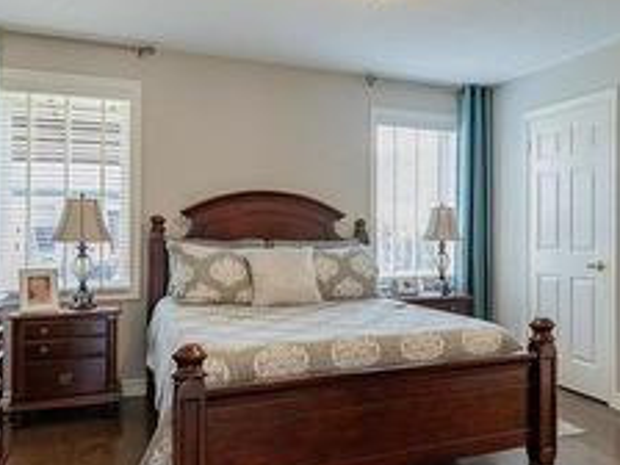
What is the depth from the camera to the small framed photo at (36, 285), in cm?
367.2
